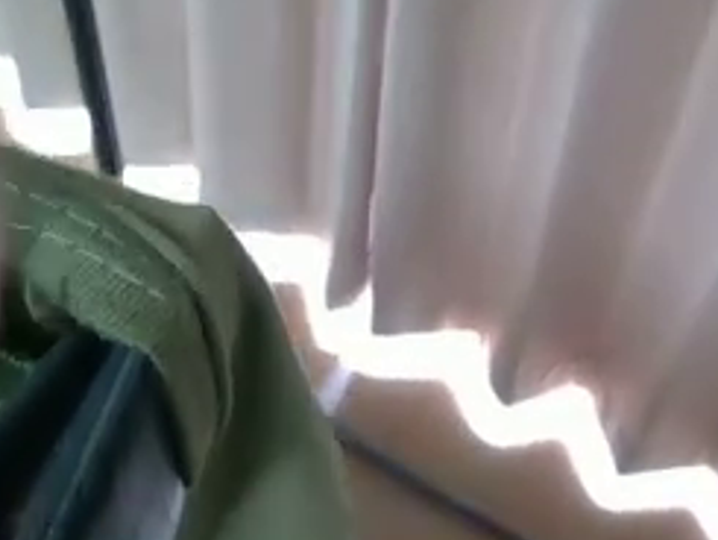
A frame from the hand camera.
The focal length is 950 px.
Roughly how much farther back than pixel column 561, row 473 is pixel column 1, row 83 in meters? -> 0.298 m
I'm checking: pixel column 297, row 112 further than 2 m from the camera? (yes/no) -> no
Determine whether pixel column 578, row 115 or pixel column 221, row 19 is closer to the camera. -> pixel column 578, row 115
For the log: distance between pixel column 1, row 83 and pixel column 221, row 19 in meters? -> 0.507 m
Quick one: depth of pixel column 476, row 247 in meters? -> 1.057 m
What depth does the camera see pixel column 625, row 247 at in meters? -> 0.944 m
